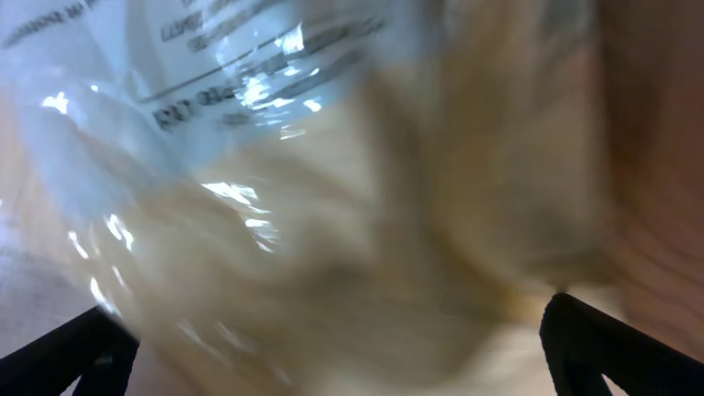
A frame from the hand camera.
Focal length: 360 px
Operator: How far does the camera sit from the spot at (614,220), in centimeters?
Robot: 15.8 cm
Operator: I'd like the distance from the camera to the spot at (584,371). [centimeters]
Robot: 8.4 cm
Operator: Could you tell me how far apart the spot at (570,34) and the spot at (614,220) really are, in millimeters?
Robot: 86 mm
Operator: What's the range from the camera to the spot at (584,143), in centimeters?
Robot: 14.0 cm
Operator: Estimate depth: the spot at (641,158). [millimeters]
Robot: 152 mm
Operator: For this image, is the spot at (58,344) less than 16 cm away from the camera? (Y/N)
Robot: Y
